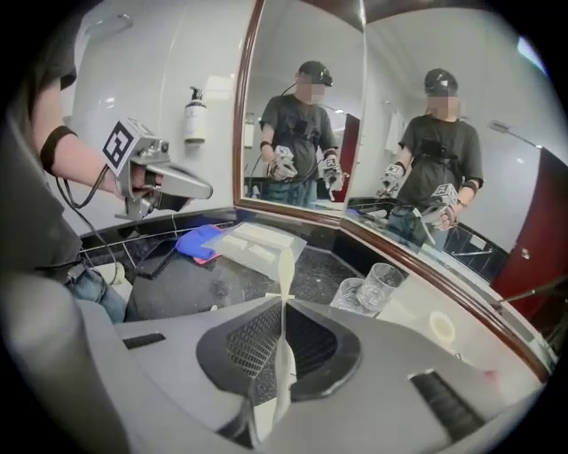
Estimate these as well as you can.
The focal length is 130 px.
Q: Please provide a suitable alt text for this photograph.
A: A gripper holds a slender pale object above a dark counter in a mirrored room.
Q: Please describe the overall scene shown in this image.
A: A person wearing a dark T-shirt and a cap stands at a dark counter with a gripper on each hand, and wood-framed mirrors show the person's reflection. Clear glasses, a blue item and a pale flat packet rest on the counter. The walls are light in color, and a red door-like panel appears in the reflection.
Q: How far into the scene is point (347, 171), counting from the camera? Reply in plain English.
A: Measured from the camera, point (347, 171) is 0.337 m away.
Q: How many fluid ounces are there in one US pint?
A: 16 fluid ounces
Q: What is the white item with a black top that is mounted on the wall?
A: A pump dispenser bottle
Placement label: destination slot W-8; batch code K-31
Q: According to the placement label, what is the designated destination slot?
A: W-8
Q: Is the gap between the camera and the point @ (284, 267) smaller than 0.2 m?
A: yes
